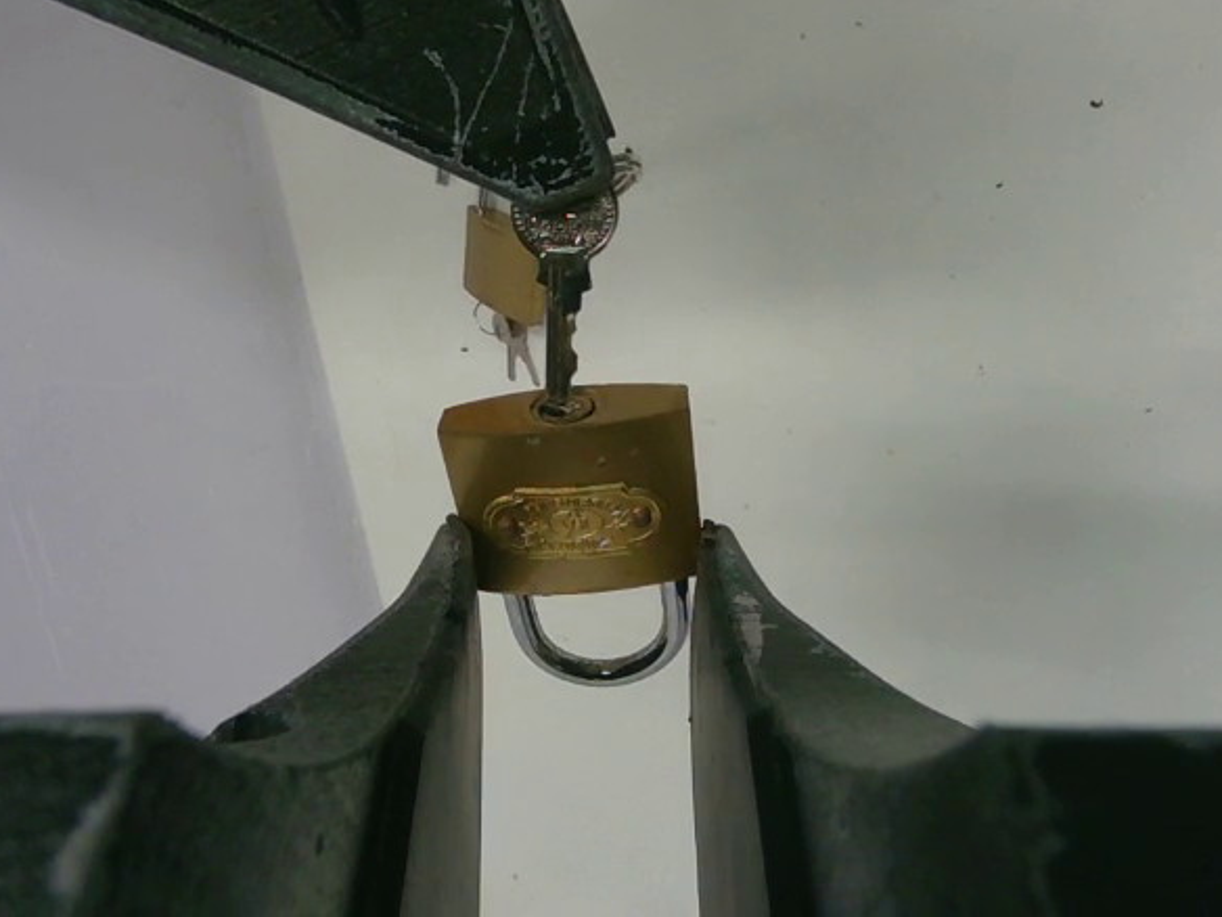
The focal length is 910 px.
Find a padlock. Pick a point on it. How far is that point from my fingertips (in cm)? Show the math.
Where the fingertips would meet: pixel (596, 531), depth ~ 14.9 cm
Padlock: pixel (572, 488), depth ~ 13.2 cm
Ahead = object depth - fingertip depth = 13.2 - 14.9 = -1.7 cm
Right of the fingertips ~ -0.3 cm
Down from the fingertips ~ -0.8 cm
Total distance = sqrt(ahead**2 + right**2 + down**2) = sqrt((-1.7)**2 + (-0.3)**2 + (-0.8)**2) = 1.9 cm
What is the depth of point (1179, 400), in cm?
28.5
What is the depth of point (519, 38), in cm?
11.0
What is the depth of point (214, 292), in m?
0.720
